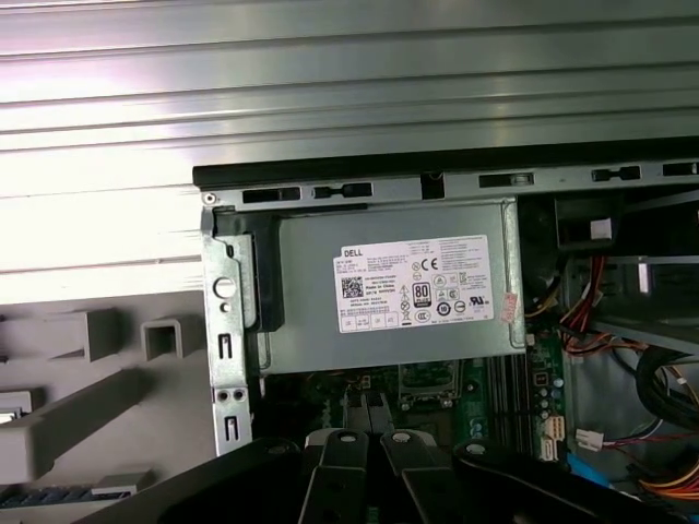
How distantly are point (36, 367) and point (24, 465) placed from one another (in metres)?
0.168

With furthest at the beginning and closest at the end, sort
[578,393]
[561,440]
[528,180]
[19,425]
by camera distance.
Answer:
[578,393] > [561,440] > [19,425] > [528,180]

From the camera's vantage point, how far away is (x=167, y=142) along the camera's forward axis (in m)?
0.368

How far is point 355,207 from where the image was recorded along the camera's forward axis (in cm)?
20.9

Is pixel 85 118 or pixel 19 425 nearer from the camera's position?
pixel 19 425

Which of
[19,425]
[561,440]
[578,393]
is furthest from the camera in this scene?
[578,393]

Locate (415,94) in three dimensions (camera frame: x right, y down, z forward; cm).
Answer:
(5.9, -15.2, 37.2)

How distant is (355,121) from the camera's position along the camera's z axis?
37.1 cm

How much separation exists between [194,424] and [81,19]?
35.9cm

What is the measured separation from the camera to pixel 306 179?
0.203 meters

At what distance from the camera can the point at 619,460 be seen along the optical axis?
37.6cm

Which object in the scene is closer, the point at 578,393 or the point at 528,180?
the point at 528,180

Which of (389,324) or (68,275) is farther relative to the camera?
(68,275)

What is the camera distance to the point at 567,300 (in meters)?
0.366

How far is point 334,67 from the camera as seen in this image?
1.214ft

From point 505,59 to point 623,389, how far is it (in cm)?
30.9

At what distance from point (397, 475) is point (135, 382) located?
0.326m

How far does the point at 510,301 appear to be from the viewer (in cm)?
21.6

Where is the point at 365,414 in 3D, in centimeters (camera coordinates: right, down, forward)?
(0.6, 4.8, 14.4)

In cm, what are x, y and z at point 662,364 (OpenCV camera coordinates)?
(22.7, 6.8, 30.8)

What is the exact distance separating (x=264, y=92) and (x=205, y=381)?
25.2 cm

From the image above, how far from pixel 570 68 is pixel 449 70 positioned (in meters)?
0.107

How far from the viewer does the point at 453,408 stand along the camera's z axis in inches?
14.10
